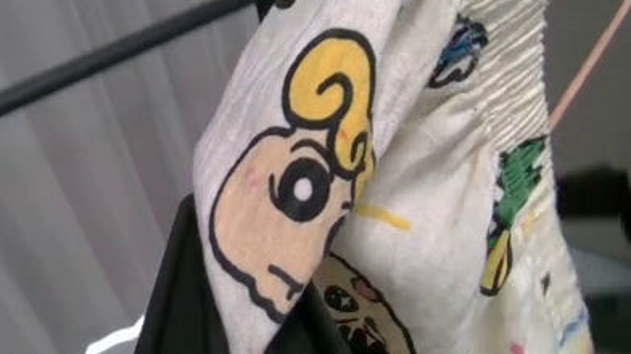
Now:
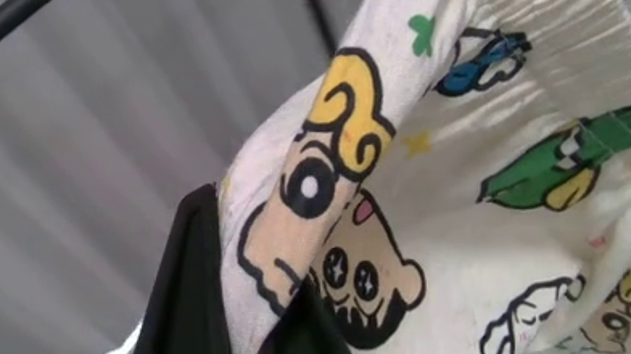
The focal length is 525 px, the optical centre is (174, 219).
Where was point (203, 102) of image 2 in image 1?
[157, 177]
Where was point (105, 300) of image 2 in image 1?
[17, 348]
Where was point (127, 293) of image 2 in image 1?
[41, 345]
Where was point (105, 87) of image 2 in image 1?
[68, 143]
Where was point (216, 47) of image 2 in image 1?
[179, 130]
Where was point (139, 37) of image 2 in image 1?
[111, 105]
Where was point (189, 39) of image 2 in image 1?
[156, 117]
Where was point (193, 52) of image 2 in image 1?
[158, 130]
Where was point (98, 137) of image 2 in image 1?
[50, 188]
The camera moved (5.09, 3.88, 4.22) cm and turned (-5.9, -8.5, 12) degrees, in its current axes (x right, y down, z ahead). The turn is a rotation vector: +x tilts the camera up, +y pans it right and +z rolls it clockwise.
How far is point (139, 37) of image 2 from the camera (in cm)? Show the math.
Match in image 1: (111, 105)
Lens distortion: small
Without the rotation = (111, 105) rotated by (5.9, 8.5, -12) degrees = (160, 57)
Shift in x = 160 - 139 = 21 px
Pixels from centre = 160 - 174 = -14 px
Depth = (focal length * move right - pixels from centre * move ahead) / shift = (525 * 5.09 - (-14) * 4.22) / 21 = (2672.25 - (-59.08)) / 21 = 2731.33 / 21 = 130.1 cm
